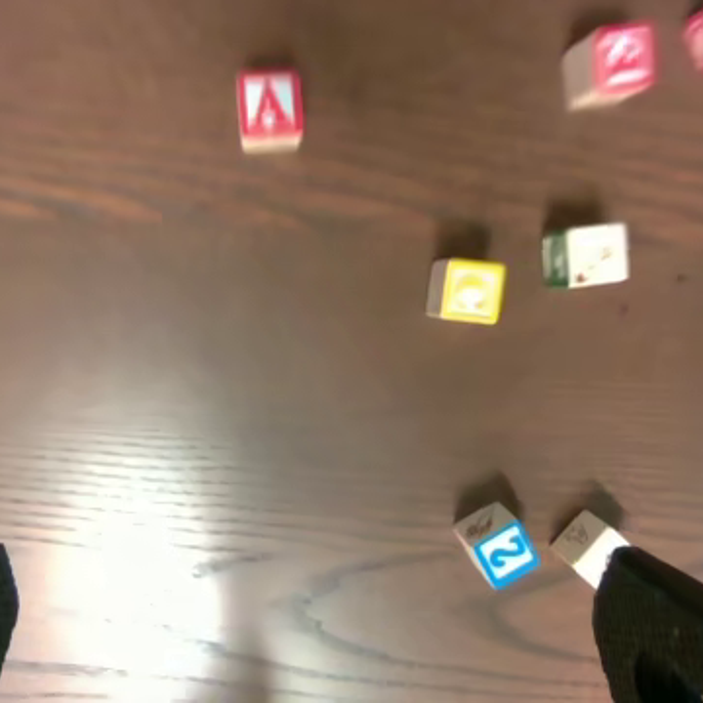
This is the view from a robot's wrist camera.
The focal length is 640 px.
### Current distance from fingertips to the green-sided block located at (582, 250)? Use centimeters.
28.1 centimetres.

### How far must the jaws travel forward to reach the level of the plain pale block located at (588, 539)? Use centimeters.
19.7 centimetres.

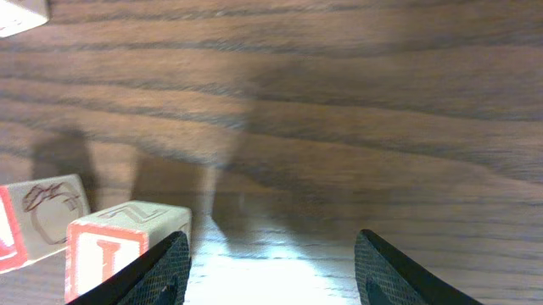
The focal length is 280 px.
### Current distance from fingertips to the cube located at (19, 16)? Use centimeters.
14.3 centimetres.

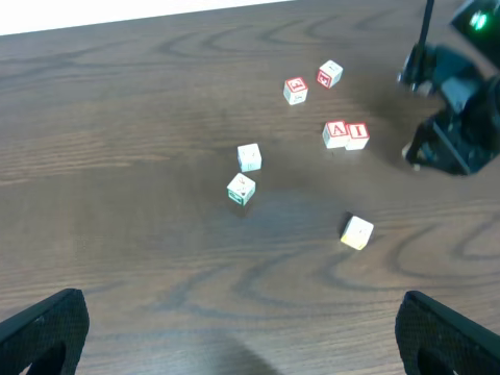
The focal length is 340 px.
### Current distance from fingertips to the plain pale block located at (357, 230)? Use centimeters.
39.2 centimetres.

